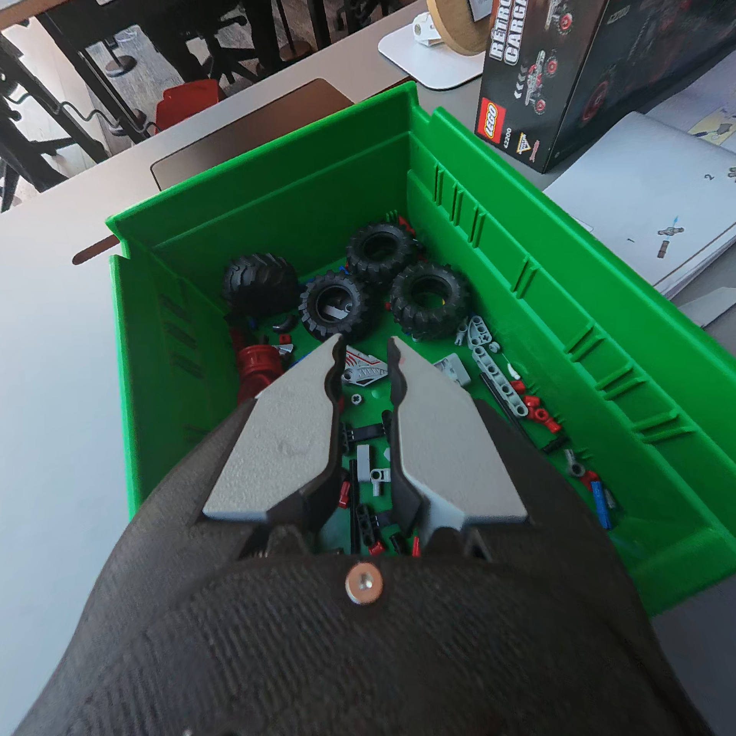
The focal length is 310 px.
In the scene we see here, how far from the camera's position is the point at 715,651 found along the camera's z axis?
14.8 cm

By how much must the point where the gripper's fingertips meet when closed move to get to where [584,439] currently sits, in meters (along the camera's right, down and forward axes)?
(0.124, 0.056, 0.025)

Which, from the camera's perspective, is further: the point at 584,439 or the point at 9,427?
the point at 9,427

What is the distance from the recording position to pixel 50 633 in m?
0.196

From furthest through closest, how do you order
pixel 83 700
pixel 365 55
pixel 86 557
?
1. pixel 365 55
2. pixel 86 557
3. pixel 83 700

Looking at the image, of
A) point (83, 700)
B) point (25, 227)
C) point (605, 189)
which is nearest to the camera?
point (83, 700)

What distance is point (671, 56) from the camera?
0.861 feet

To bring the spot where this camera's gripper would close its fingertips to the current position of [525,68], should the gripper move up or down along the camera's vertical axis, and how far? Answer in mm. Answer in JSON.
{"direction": "up", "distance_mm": 222}

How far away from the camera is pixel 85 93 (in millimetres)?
2215

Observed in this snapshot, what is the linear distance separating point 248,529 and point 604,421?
0.570 ft

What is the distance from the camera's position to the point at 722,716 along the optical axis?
13.9 cm

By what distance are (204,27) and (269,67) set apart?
14.68 inches

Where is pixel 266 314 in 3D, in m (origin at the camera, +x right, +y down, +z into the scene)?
(-0.085, -0.045, 0.258)

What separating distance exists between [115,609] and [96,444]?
0.865ft

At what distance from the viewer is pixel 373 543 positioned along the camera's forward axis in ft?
0.587

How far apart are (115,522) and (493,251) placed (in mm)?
313

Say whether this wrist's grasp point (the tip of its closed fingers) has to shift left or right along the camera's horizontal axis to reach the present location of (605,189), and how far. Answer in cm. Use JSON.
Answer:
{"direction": "right", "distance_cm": 19.7}

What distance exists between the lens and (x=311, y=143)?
200mm

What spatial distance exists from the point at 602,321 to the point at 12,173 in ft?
9.289

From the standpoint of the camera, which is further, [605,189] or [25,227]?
[25,227]

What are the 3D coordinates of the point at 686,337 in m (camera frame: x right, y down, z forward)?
(0.113, -0.011, 0.110)

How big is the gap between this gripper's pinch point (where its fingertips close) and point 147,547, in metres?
0.114

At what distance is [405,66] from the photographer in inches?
15.26

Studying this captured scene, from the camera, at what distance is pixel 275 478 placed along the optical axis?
7.1 cm

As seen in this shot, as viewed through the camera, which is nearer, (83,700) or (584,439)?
(83,700)

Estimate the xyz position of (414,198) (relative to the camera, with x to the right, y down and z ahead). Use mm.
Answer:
(37, -134, 245)

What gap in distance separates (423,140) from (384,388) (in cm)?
16.9
